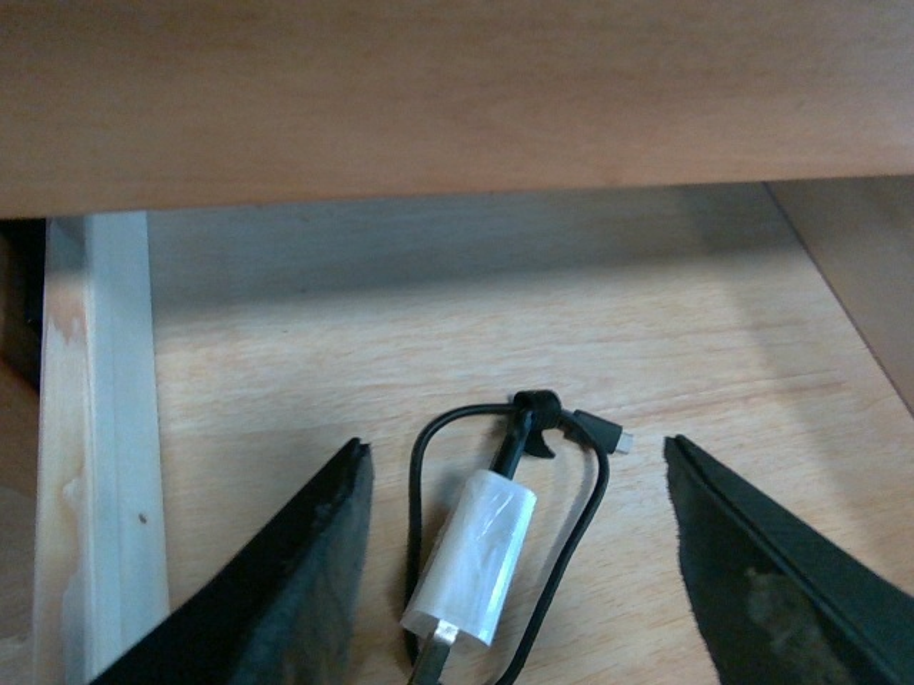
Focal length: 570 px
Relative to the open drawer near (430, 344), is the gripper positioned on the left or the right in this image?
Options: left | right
right
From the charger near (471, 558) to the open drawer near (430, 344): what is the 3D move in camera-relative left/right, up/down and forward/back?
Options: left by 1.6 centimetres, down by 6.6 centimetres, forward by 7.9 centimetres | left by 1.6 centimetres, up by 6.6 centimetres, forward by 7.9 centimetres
left by 1.6 centimetres, up by 6.6 centimetres, forward by 7.9 centimetres
